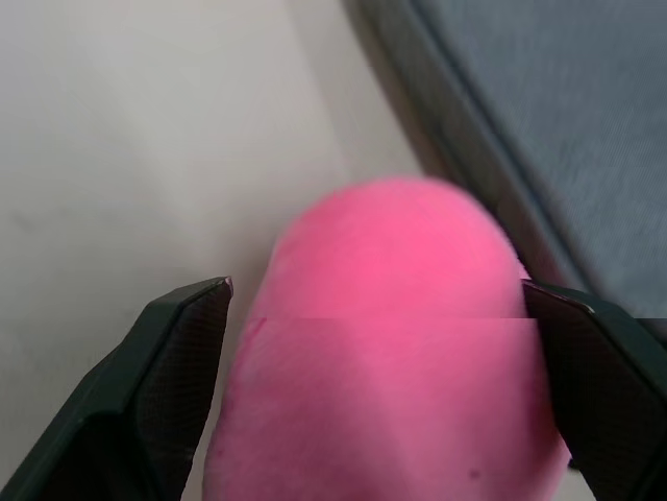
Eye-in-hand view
the spot at pixel <124, 150> depth ... 11.6 centimetres
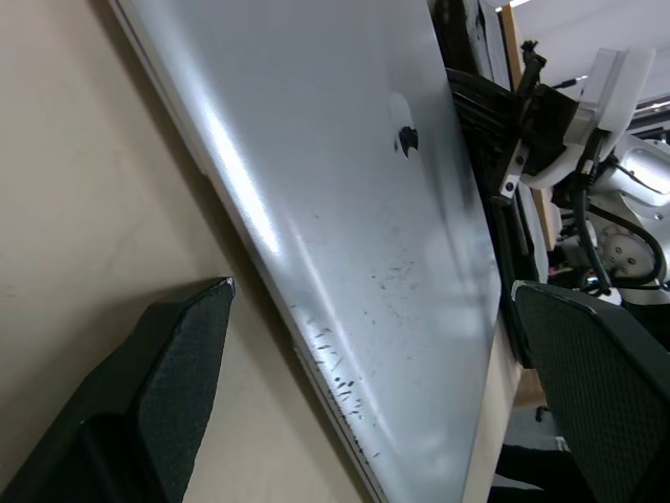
the spot at pixel <647, 183> depth ... 27.2 centimetres
